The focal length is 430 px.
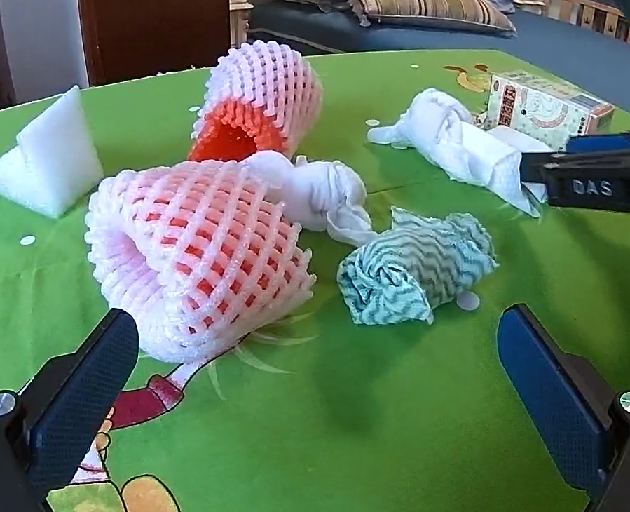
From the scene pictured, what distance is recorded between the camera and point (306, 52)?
1520mm

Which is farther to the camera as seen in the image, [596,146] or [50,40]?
[50,40]

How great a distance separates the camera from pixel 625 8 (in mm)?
120

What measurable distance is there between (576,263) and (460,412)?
0.124m

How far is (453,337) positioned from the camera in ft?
0.603

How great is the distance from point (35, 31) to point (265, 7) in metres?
0.999

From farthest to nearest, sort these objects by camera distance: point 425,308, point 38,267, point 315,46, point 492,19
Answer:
point 315,46
point 492,19
point 38,267
point 425,308

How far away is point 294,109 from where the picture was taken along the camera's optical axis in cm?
25.5

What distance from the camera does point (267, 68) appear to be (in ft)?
0.805

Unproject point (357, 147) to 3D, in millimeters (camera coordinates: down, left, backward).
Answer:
(-80, -32, -315)

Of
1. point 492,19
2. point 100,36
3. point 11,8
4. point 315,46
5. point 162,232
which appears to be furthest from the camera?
point 315,46

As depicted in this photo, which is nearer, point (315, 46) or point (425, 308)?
point (425, 308)

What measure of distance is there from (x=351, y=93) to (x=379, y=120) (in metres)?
0.068

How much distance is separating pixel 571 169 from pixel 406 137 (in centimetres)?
14.6

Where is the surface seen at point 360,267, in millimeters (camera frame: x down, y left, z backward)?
(5, -19, -179)

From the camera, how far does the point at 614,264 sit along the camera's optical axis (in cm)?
21.6

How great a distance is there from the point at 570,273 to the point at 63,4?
1515 mm

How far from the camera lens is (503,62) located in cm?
52.9

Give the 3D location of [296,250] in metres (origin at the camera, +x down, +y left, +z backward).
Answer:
(-0.002, 0.007, -0.170)

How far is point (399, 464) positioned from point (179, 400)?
86mm

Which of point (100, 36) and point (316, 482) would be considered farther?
point (100, 36)

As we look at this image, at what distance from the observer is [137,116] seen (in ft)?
1.188

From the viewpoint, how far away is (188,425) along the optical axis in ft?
0.496
